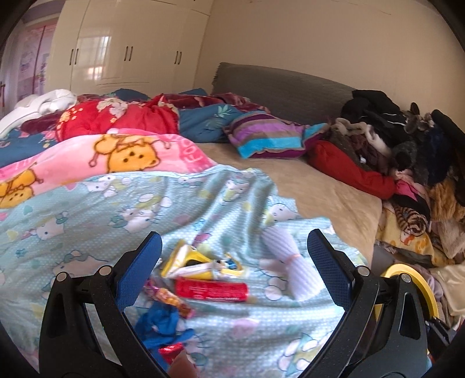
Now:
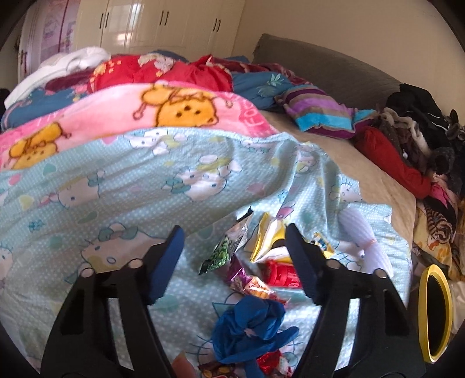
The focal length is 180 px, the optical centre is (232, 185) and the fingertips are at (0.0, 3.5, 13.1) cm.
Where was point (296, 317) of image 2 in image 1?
[206, 324]
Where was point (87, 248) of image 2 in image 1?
[56, 267]
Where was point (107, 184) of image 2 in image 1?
[70, 222]
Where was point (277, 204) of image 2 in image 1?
[193, 231]
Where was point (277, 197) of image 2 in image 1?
[192, 225]
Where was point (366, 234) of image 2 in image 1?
[287, 250]
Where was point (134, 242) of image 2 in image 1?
[87, 263]
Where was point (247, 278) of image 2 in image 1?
[156, 289]
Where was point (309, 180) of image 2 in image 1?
[233, 206]
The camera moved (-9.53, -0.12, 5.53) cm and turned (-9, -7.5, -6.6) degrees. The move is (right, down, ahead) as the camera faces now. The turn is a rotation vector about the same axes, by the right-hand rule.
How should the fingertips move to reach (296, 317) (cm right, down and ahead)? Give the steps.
Match in image 1: (206, 324)
Lens distortion: too large to triangulate
Depth ≈ 14.4 cm
Right of the camera ≈ 6.9 cm
Down from the camera ≈ 14.2 cm
Offset = (right, down, depth) − fingertips = (6.9, 14.2, 14.4) − (0.0, 3.5, 13.1) = (6.9, 10.7, 1.3) cm
Between the fingers? no
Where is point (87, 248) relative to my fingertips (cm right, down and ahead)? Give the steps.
Match in image 1: (56, 267)
Lens distortion: too large to triangulate
Depth ≈ 14.0 cm
Right of the camera ≈ -16.1 cm
Down from the camera ≈ 7.0 cm
Offset = (right, down, depth) − fingertips = (-16.1, 7.0, 14.0) − (0.0, 3.5, 13.1) = (-16.1, 3.5, 0.9) cm
Between the fingers? no
